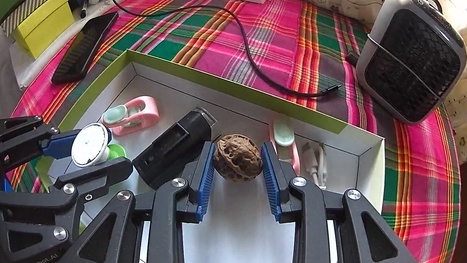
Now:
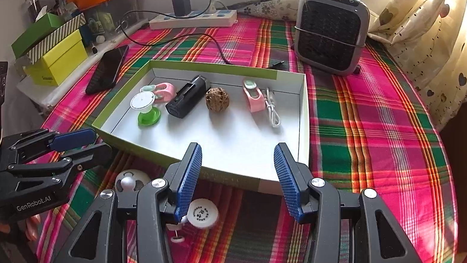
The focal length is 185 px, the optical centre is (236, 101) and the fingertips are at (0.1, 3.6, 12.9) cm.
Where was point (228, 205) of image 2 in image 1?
out of view
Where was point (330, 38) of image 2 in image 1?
[413, 73]
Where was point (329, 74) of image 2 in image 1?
[391, 118]
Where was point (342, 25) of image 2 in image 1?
[436, 65]
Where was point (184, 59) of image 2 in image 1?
[186, 47]
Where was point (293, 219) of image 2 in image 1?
out of view
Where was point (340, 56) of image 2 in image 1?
[414, 103]
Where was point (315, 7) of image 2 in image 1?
[412, 22]
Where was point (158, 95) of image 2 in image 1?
[132, 121]
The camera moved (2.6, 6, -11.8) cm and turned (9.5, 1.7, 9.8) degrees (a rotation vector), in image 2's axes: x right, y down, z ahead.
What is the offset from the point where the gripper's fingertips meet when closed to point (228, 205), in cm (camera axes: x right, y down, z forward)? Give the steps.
In image 1: out of view, so can't triangulate
Depth ≈ 14.9 cm
Right of the camera ≈ -0.7 cm
Down from the camera ≈ 9.5 cm
Offset = (right, down, depth) − fingertips = (-0.7, 9.5, 14.9) − (0.1, 3.6, 12.9) = (-0.8, 5.9, 2.0) cm
Would closing now pinch that exact spot? no
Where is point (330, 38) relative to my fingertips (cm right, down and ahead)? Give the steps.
In image 1: (413, 73)
Lens distortion: too large to triangulate
Depth ≈ 24.0 cm
Right of the camera ≈ 14.1 cm
Down from the camera ≈ -9.3 cm
Offset = (right, down, depth) − fingertips = (14.1, -9.3, 24.0) − (0.1, 3.6, 12.9) = (14.0, -12.9, 11.1) cm
Would closing now pinch that exact spot? no
